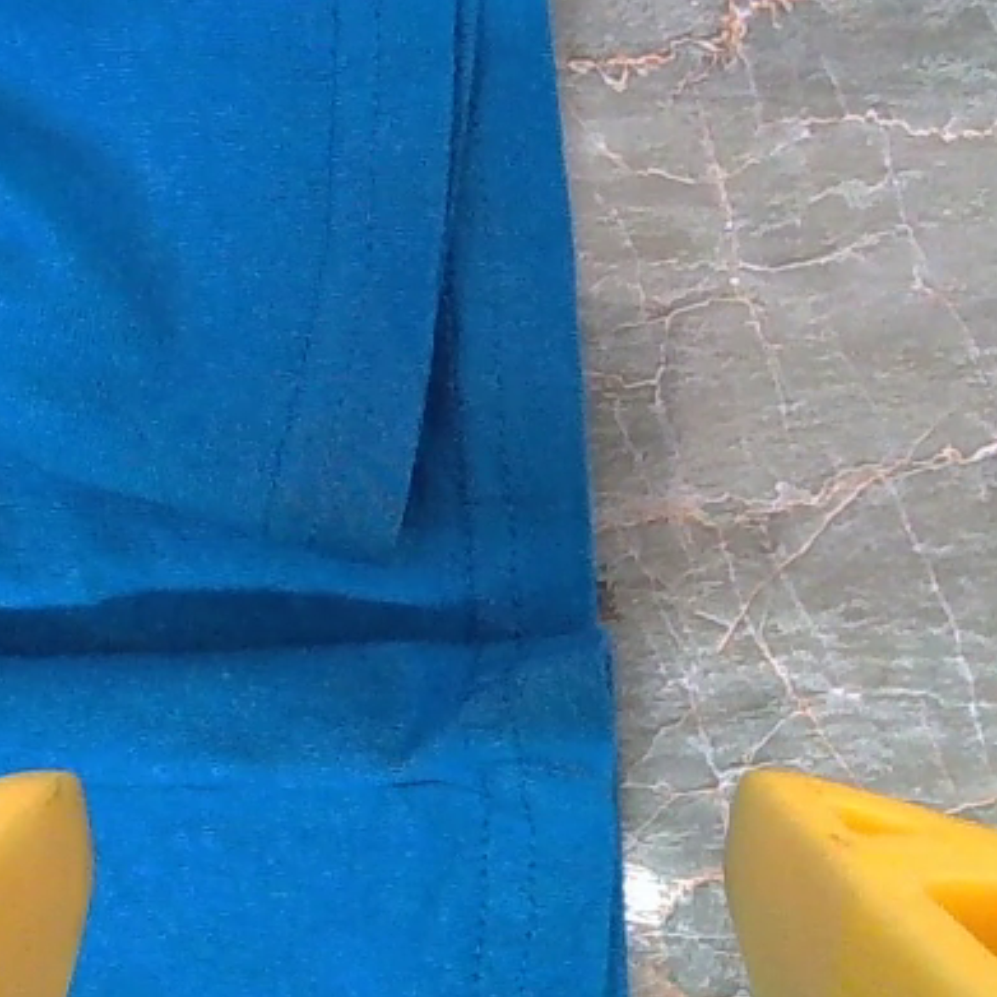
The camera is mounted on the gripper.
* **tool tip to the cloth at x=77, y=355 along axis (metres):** 0.065
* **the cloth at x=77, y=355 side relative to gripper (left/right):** left
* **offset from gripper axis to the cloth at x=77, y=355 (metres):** left 0.047, up 0.021
